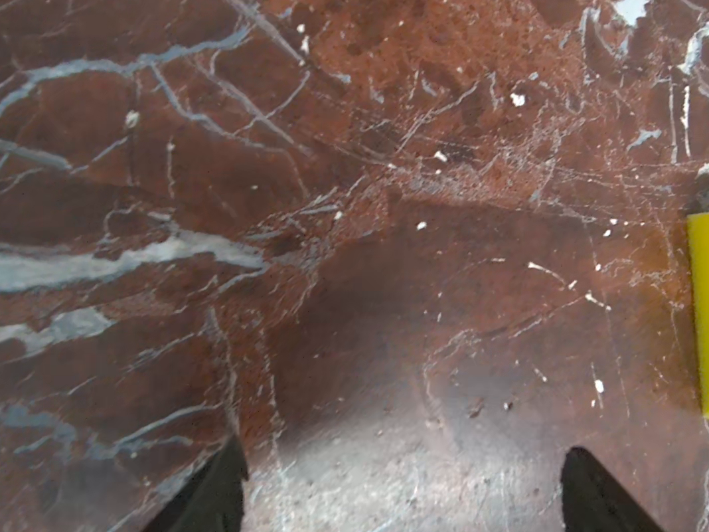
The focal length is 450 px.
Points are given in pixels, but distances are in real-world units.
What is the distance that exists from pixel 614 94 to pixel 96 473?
0.749ft

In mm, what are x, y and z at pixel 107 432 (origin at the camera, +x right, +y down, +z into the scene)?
(-69, 43, 142)

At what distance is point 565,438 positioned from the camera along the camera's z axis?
17.5 centimetres

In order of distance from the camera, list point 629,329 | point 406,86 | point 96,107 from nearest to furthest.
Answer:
point 96,107 → point 406,86 → point 629,329

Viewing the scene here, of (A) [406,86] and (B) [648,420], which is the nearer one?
(A) [406,86]

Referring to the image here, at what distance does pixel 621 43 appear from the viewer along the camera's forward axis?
182 millimetres

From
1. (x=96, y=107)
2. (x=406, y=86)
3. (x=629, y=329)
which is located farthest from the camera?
(x=629, y=329)

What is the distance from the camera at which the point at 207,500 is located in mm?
86

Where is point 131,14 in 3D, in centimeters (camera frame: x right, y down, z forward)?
(-6.8, -7.4, 14.1)

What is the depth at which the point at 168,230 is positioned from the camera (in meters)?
0.14

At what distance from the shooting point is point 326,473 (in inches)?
6.11

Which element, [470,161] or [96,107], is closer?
[96,107]

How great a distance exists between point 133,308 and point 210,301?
21 millimetres

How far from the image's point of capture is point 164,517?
82 mm

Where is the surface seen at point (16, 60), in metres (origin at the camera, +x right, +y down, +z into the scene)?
(-0.096, -0.056, 0.135)

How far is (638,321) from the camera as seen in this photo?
7.25 inches

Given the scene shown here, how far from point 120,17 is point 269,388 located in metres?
0.12

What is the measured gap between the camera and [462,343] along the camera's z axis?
0.17m

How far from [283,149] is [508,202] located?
0.09m

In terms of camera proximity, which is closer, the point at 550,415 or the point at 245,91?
the point at 245,91

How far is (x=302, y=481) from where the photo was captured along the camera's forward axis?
0.15 meters

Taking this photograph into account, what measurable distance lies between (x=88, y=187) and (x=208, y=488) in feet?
0.31
